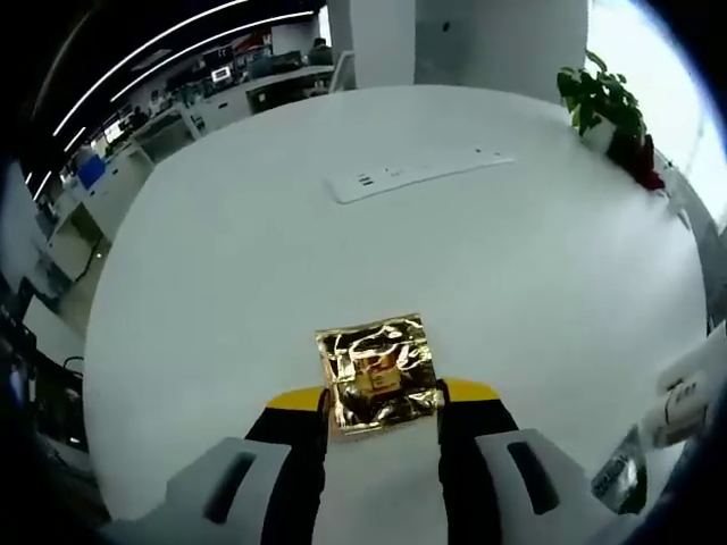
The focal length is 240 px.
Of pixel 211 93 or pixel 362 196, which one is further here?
pixel 211 93

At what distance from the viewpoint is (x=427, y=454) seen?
0.12m

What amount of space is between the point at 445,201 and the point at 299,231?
0.526ft

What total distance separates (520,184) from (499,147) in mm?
127

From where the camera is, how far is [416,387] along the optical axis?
11.0 centimetres

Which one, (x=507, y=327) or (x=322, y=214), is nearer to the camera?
(x=507, y=327)

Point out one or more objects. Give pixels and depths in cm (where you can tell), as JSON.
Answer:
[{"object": "green potted plant", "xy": [602, 97]}, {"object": "long white power strip", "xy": [418, 173], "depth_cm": 28.4}, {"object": "round white table", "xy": [227, 273], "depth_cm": 20.8}, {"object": "crinkled gold foil sachet", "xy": [377, 372], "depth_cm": 11.5}]

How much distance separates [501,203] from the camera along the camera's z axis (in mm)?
246

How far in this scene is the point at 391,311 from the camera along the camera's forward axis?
17.7 centimetres

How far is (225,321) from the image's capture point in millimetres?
178

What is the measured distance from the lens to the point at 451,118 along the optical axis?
427 mm

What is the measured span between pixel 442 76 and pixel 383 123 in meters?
2.93

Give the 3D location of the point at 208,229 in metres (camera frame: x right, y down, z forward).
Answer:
(-0.202, -0.053, 0.251)

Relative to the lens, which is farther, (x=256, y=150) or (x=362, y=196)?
(x=256, y=150)

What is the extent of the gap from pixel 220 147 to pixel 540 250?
0.64 meters

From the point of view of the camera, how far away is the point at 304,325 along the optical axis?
174 millimetres

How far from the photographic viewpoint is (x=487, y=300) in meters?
0.18

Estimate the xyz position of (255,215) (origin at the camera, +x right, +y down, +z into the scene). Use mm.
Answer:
(-134, -67, 257)
